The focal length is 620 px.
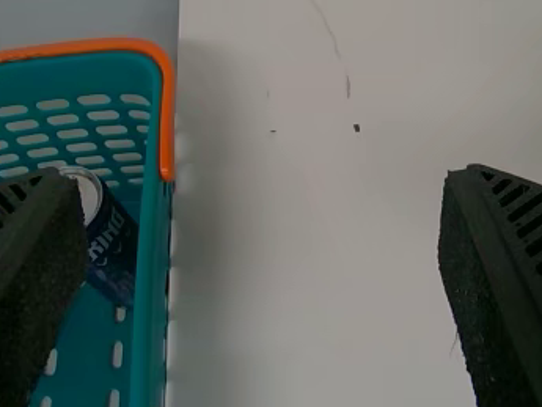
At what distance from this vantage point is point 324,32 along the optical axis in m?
0.457

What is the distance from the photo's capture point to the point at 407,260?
37.4cm

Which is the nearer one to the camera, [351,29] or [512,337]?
[512,337]

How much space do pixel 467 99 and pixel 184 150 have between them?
20.0cm

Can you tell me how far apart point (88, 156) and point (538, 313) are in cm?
49.0

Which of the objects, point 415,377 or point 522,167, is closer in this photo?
point 415,377

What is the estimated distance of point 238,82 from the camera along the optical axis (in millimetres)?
449

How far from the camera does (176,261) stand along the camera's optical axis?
0.396 metres

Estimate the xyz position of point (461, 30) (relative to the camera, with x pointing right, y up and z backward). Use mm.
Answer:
(142, 128, -438)

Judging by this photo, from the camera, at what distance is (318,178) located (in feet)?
1.332

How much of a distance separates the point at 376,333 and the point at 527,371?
0.949 ft

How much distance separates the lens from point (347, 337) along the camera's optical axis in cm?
36.1

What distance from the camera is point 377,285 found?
370mm

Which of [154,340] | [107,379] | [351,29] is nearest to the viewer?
[154,340]

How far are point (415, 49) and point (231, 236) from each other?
0.191m

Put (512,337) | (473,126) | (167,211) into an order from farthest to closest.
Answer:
(473,126) → (167,211) → (512,337)

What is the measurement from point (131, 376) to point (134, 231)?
0.538 ft

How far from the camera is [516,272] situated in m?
0.090

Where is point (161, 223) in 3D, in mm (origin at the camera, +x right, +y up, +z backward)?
(-62, -11, -357)

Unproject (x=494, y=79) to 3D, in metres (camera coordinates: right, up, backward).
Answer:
(0.157, 0.087, -0.417)

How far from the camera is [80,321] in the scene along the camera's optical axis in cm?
54.2

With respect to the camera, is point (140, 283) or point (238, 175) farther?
point (238, 175)

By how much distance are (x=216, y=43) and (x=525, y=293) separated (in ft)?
1.357
